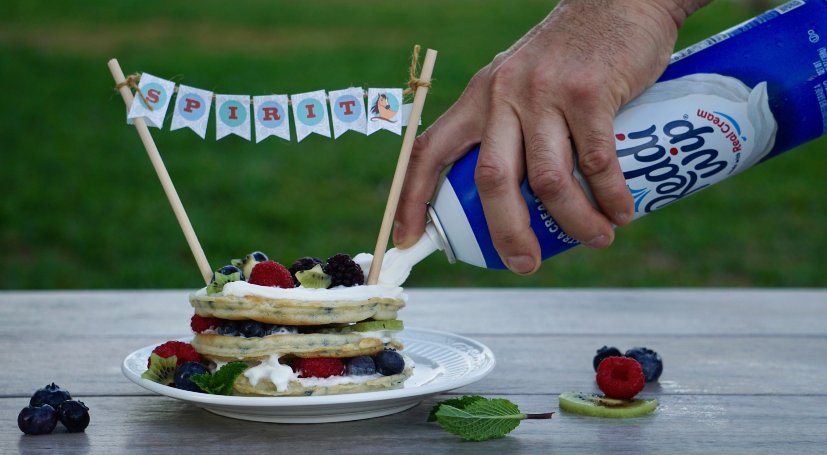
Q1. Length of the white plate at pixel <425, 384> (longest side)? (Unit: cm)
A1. 17.1

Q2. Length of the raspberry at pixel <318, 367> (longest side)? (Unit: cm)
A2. 2.6

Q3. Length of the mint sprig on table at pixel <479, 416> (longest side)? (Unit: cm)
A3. 5.5

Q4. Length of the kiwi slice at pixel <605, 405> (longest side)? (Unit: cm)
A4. 4.7

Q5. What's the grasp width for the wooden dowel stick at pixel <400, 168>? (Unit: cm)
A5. 0.5

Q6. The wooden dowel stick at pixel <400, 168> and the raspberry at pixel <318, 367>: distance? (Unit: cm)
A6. 10.5

